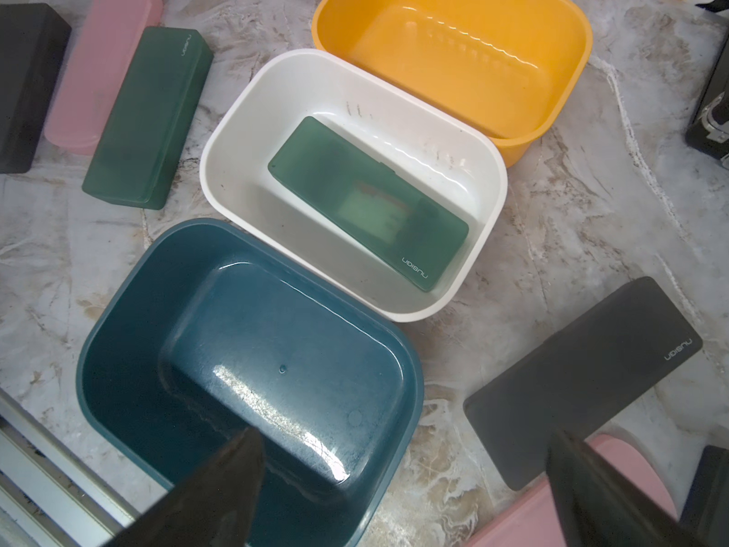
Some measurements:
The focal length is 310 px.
**Question:** What's your best estimate of how long the green pencil case seen at (131, 173) is? Report lengths in cm.
**Answer:** 19.9 centimetres

**Question:** Checking: how far is the pink pencil case seen at (116, 21) from my camera right now? Report lengths in cm.
**Answer:** 36.4 centimetres

**Question:** Could you estimate how far the white bin is from the camera? Report lengths in cm.
**Answer:** 29.4 centimetres

